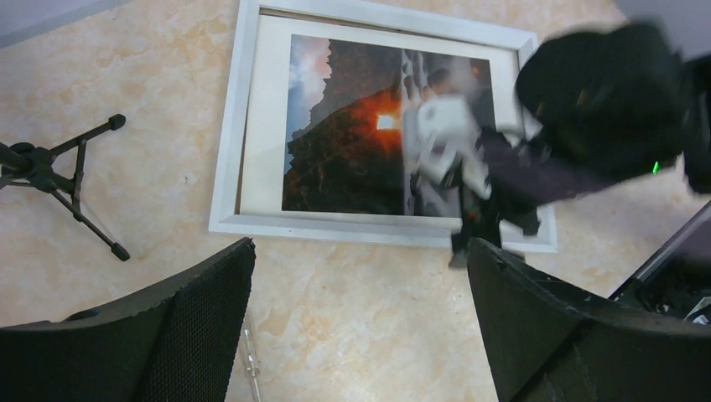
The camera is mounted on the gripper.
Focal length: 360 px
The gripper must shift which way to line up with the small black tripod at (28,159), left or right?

Left!

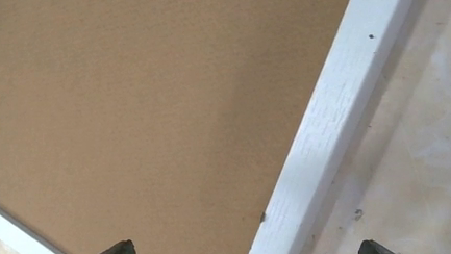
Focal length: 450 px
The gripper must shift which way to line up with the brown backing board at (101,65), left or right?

Left!

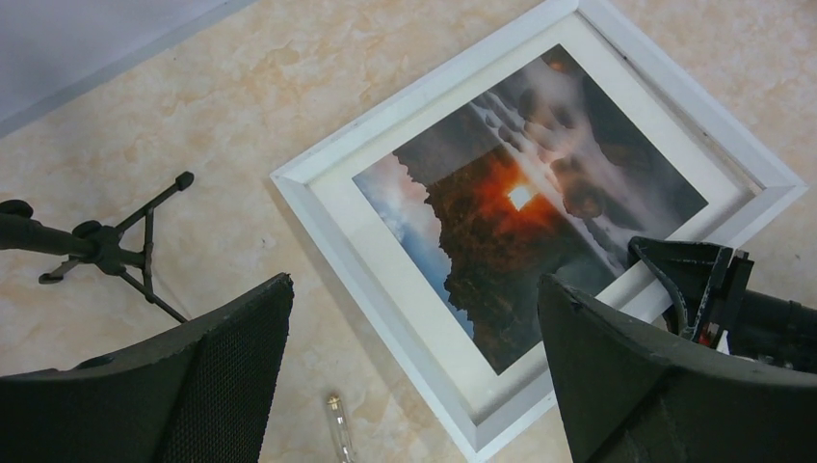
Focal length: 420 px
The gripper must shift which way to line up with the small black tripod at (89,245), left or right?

Left!

